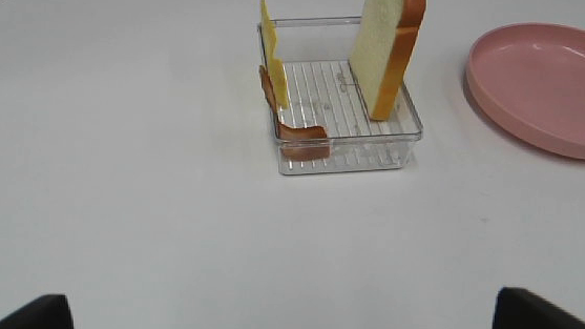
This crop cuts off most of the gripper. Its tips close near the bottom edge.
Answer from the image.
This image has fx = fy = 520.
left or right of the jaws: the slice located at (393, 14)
Right
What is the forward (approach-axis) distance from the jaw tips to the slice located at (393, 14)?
~15.4 inches
